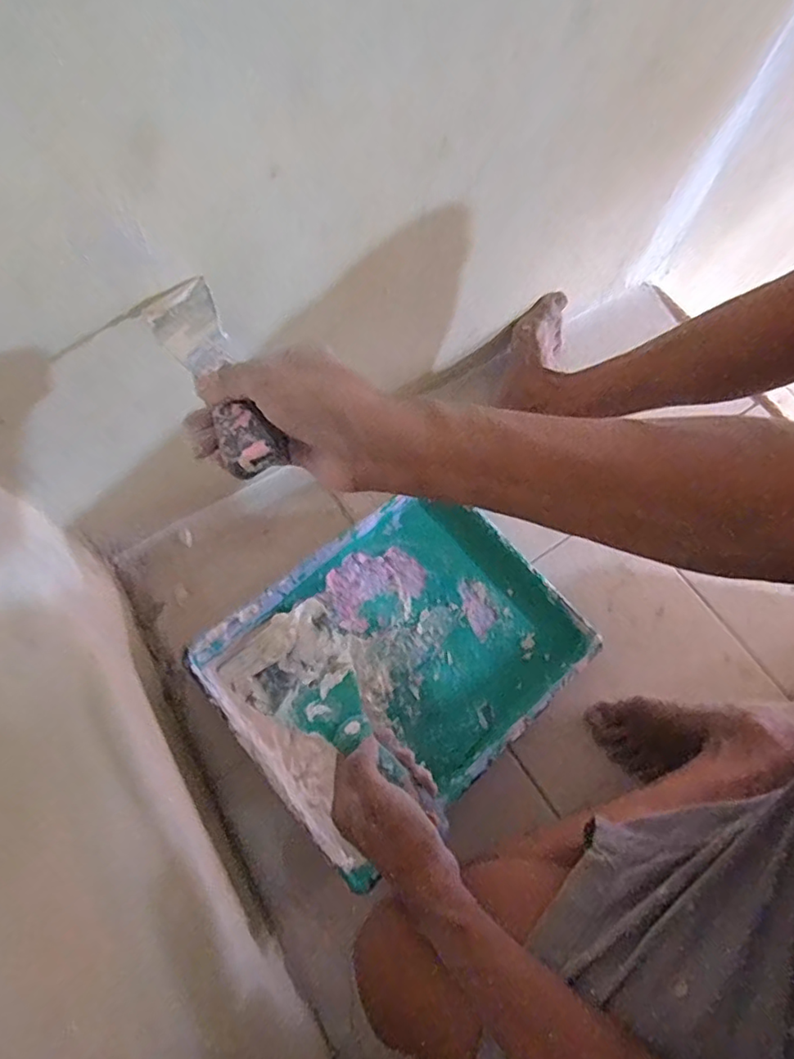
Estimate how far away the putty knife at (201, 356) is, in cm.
35.3
